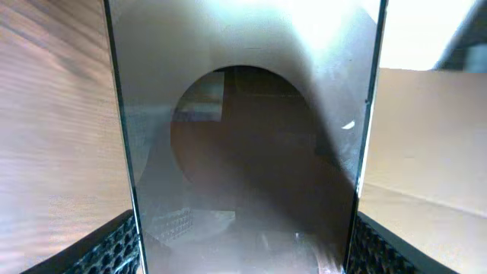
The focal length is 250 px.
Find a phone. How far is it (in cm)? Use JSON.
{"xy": [246, 73], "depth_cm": 7.4}
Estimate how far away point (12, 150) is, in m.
0.20
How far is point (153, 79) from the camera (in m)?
0.08
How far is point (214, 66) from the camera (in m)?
0.07
